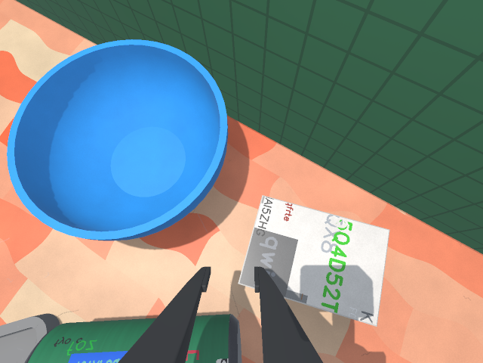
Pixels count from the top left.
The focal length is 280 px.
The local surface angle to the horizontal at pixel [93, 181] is 37 degrees.
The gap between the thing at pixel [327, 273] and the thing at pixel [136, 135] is 3.5 centimetres.
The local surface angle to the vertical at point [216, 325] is 26 degrees.
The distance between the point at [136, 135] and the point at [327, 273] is 20.0 centimetres.
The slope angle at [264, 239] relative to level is 0 degrees.
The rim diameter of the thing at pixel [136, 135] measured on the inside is 14.2 centimetres.
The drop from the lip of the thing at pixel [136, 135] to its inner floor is 6.1 centimetres.
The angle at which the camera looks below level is 73 degrees.
